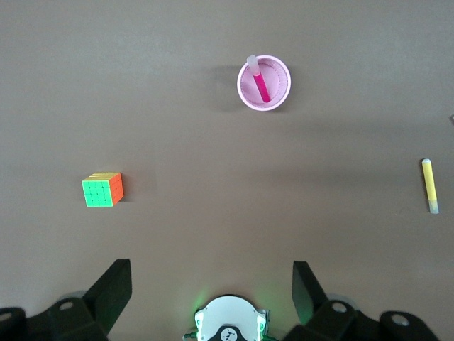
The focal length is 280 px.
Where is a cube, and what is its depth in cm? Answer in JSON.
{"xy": [103, 187], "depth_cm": 57.4}
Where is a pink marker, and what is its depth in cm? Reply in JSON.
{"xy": [252, 63], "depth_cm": 44.0}
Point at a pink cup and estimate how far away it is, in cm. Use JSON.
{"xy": [274, 71], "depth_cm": 52.3}
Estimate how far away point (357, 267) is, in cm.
67.2
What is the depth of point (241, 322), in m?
0.681
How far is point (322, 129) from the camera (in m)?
0.575
